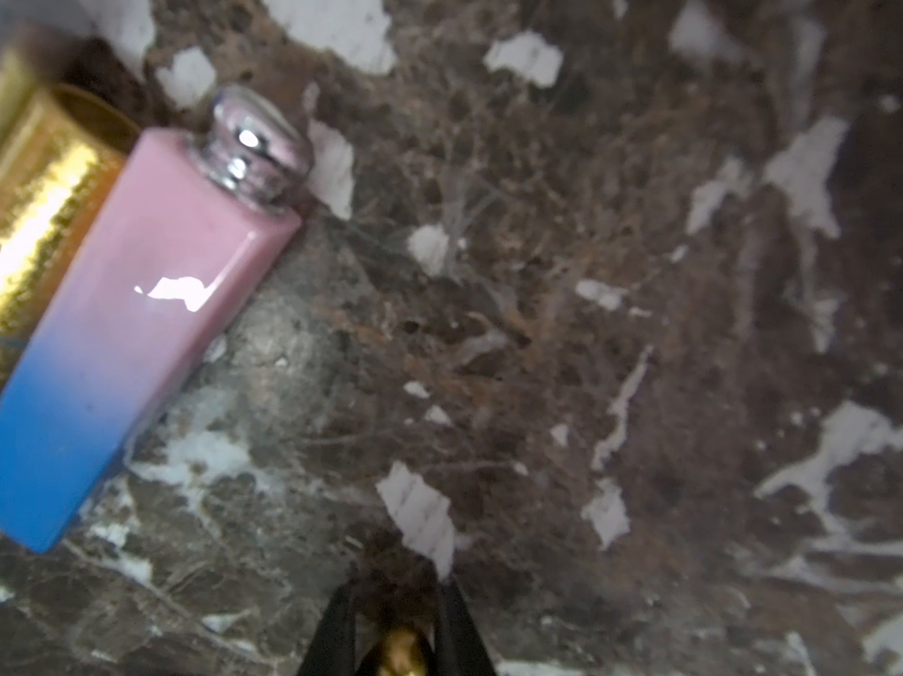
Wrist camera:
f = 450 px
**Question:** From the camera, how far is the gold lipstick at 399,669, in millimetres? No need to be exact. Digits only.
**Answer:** 85

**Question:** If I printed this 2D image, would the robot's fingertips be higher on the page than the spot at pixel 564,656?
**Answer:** yes

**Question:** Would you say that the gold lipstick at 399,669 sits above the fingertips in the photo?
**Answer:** no

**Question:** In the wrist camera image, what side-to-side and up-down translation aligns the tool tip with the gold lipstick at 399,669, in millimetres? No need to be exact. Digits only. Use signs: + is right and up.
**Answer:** [+1, -6]

